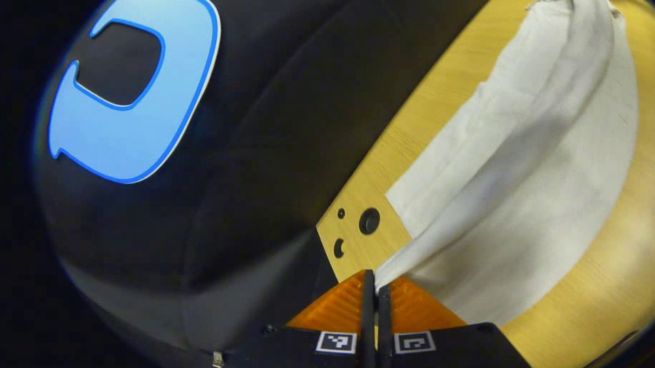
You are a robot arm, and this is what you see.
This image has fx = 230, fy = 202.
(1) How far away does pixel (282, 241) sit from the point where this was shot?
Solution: 467 millimetres.
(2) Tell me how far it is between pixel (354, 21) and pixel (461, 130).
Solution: 241 millimetres.
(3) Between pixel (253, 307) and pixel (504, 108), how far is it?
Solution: 638 millimetres.
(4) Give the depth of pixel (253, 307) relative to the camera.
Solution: 431 millimetres.
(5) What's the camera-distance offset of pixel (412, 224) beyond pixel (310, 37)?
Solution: 68 millimetres.
